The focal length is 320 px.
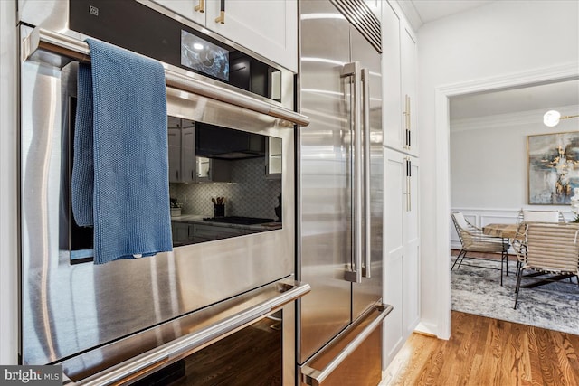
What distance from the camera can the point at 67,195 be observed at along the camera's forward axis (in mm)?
556

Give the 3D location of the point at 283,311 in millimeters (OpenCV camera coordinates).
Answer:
(-20, 398, 1069)

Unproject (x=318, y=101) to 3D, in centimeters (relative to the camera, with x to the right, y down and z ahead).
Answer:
(12, -36, 126)

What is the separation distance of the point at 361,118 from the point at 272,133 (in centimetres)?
70

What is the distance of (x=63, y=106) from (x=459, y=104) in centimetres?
612

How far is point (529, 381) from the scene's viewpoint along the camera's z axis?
206cm

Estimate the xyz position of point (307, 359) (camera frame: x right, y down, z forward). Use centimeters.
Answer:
(6, 61, 117)

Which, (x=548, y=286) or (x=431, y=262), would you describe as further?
(x=548, y=286)

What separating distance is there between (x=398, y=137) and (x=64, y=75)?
1981 millimetres

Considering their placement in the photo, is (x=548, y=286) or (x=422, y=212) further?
(x=548, y=286)

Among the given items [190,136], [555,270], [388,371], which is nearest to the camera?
[190,136]

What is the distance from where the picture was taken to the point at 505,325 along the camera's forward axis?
2920mm

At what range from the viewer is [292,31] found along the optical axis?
1129 mm

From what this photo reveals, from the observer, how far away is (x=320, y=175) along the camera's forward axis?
1264 mm

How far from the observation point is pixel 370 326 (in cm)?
152

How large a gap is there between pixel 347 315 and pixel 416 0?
7.61ft

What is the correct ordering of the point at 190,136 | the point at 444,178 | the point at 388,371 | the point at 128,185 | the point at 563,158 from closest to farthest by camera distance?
the point at 128,185
the point at 190,136
the point at 388,371
the point at 444,178
the point at 563,158

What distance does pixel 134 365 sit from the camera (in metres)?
0.58

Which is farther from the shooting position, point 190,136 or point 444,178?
point 444,178

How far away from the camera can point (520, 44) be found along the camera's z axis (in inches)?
92.3

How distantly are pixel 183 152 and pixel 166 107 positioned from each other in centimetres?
15

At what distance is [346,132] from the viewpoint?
146 cm

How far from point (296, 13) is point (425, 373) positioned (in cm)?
230
